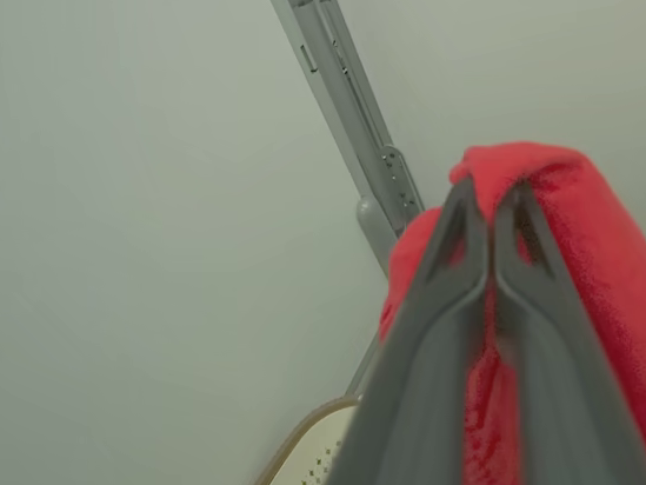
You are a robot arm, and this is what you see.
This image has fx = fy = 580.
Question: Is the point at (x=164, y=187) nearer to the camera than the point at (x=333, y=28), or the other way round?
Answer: point at (x=164, y=187)

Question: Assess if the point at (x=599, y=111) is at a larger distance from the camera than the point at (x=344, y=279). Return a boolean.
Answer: false

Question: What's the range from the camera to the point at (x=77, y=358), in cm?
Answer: 48.7

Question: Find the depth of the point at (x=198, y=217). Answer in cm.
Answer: 56.2

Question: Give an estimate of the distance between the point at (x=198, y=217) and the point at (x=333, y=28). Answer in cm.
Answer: 30.5

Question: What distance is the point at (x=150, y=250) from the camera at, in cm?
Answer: 52.7

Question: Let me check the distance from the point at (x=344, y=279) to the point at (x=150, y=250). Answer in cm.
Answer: 28.4

